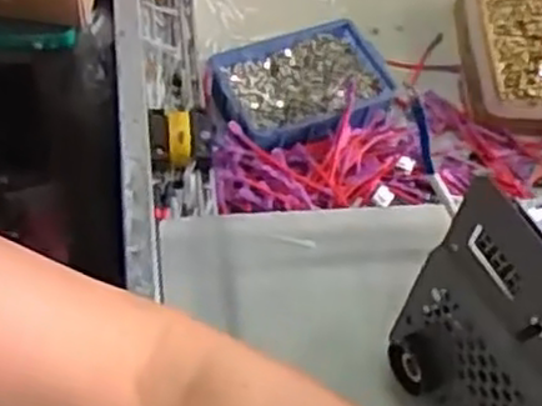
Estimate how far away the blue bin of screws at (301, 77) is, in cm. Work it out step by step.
Edge pixels: (217, 112), (383, 62)
Physical span ≈ 15.6 cm
Span in the image = √((383 - 217)² + (112 - 62)²) = 173 px
Focal length ≈ 870 px
Depth = focal length · physical span / span in the image = 870 · 15.6 / 173 = 78.5 cm
